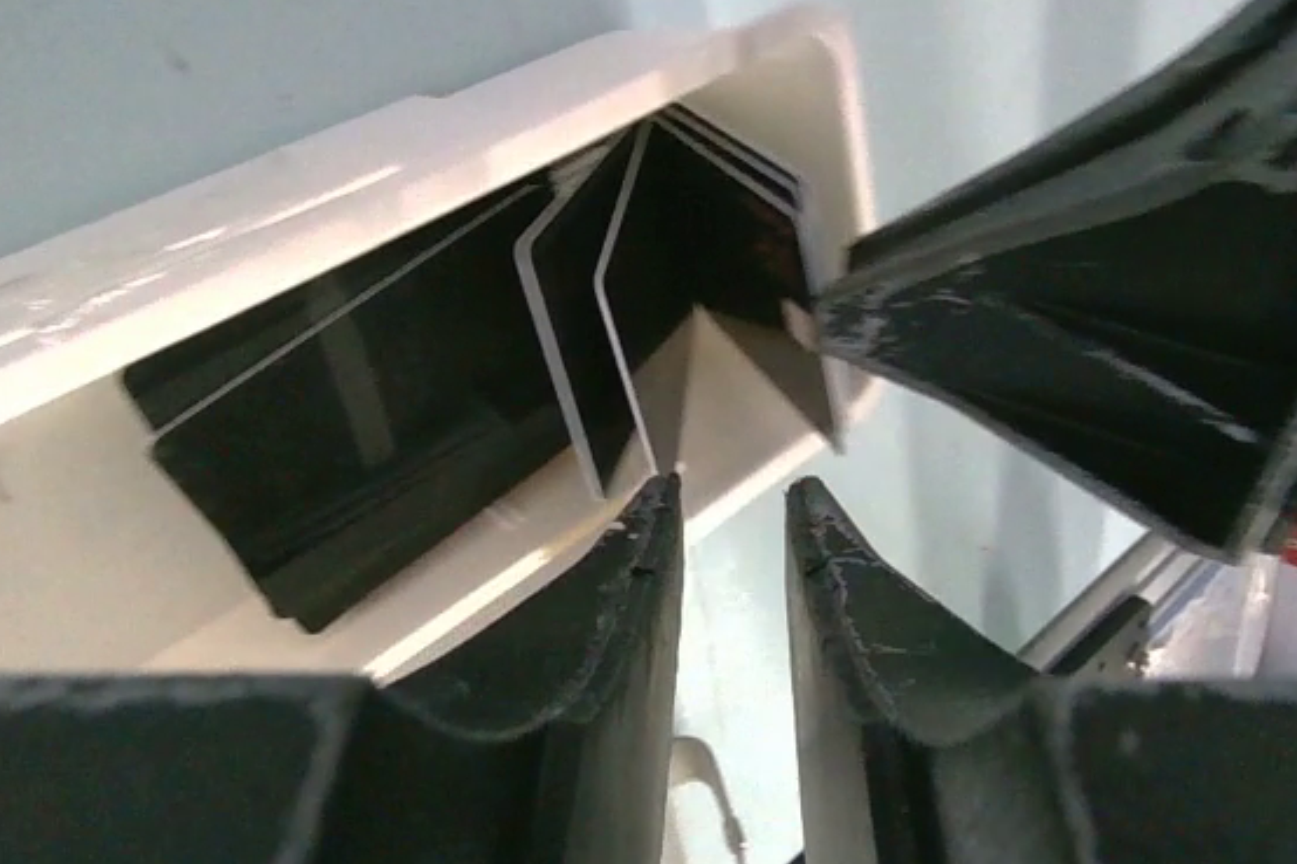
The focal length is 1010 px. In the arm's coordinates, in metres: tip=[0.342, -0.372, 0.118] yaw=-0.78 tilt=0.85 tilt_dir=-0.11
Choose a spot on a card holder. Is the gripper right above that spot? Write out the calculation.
Card holder: pixel (359, 413)
Where the gripper would land: (568, 407)
Gap right in the picture ≈ -0.026 m
Gap up in the picture ≈ -0.003 m
Picture right, in the arm's axes = (cos(yaw), sin(yaw)) = (cos(-0.78), sin(-0.78)) = (0.711, -0.703)
Picture up, in the arm's axes = (-sin(yaw), cos(yaw)) = (0.703, 0.711)
Move = gap right · picture right + gap up · picture up = -0.026 · (0.711, -0.703) + (-0.003) · (0.703, 0.711) = (-0.021, 0.016) m
New position = tip + move = (0.342, -0.372) + (-0.021, 0.016) = (0.321, -0.356) m
Distance to move = √((-0.021)² + 0.016²) = 0.026 m
Lined up (within 0.02 m)? 0.026 ≥ 0.02, so no
